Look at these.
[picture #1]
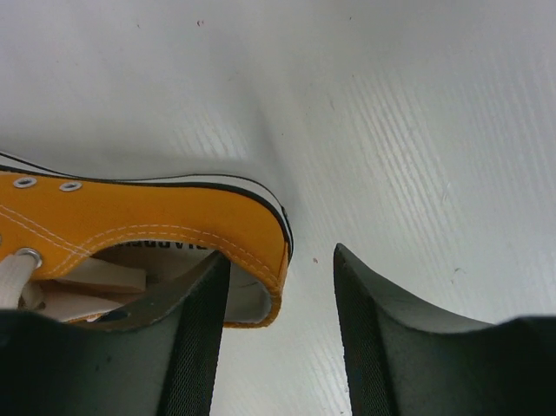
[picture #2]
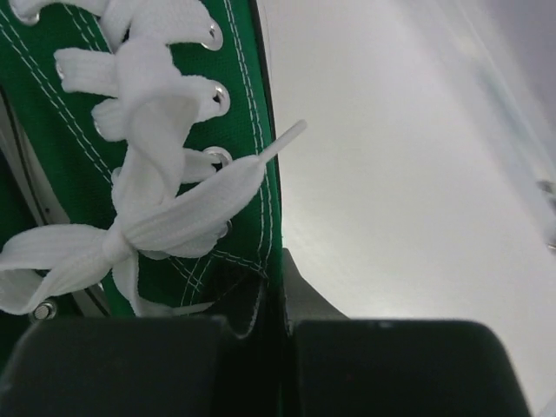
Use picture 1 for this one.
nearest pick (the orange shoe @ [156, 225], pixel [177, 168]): orange shoe @ [156, 225]
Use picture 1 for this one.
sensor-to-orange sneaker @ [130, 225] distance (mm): 131
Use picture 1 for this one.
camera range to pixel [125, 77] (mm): 169
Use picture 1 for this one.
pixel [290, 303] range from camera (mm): 208
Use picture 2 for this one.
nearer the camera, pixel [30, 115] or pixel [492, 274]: pixel [30, 115]
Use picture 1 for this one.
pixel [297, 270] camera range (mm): 201
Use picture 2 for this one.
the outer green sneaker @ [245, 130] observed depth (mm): 112
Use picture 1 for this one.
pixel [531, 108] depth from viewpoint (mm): 169
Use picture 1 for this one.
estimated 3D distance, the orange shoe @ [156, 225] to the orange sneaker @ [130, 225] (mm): 10
